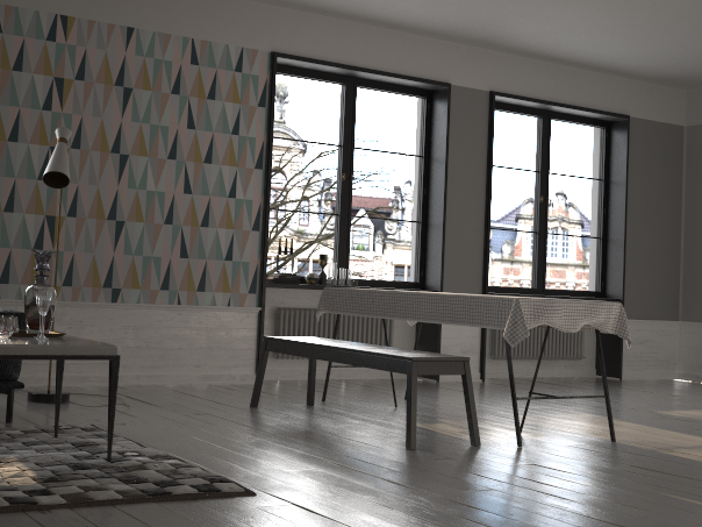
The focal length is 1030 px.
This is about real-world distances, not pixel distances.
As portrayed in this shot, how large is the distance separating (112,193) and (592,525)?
4665mm

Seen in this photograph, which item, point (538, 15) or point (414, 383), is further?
point (538, 15)

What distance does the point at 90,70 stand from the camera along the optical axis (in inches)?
286

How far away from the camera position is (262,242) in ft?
26.4

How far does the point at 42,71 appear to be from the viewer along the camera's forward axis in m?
7.06

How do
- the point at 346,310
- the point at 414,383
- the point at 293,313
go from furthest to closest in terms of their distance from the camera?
1. the point at 293,313
2. the point at 346,310
3. the point at 414,383

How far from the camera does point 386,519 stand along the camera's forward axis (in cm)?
365

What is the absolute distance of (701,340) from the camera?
10671mm

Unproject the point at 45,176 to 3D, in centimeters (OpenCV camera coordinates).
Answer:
(-185, -53, 612)

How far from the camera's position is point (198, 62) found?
7744 millimetres

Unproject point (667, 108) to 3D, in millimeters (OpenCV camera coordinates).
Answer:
(3258, -1599, 10781)

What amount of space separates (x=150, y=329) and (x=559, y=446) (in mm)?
3252

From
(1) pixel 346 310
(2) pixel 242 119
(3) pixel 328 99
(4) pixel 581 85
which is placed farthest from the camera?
(3) pixel 328 99

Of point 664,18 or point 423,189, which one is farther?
point 423,189

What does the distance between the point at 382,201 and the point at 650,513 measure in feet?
142

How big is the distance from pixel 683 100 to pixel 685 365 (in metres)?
2.75

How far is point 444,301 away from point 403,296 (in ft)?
1.27

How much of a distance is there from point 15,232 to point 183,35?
6.45 feet

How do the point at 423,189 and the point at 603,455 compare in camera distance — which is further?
the point at 423,189

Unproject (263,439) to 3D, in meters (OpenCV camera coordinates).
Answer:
(-0.45, 0.90, 5.30)

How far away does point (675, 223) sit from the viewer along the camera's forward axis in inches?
427

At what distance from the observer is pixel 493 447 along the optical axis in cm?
547

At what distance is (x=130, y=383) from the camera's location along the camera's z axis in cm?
744
